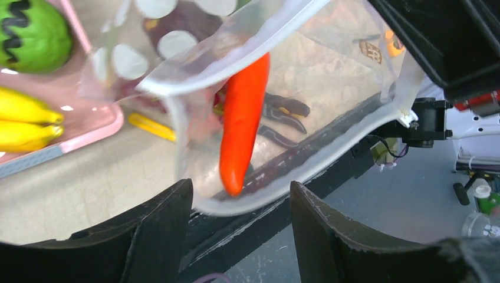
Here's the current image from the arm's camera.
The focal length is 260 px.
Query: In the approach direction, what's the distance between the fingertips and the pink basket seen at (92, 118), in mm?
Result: Roughly 164 mm
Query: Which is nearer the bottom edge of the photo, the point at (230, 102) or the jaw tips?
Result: The jaw tips
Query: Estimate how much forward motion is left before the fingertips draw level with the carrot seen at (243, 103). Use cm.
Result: Roughly 9.9 cm
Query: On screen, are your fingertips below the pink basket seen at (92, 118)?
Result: Yes
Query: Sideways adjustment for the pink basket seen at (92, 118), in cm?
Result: Left by 20.4 cm
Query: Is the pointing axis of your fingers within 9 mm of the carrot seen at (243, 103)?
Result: No
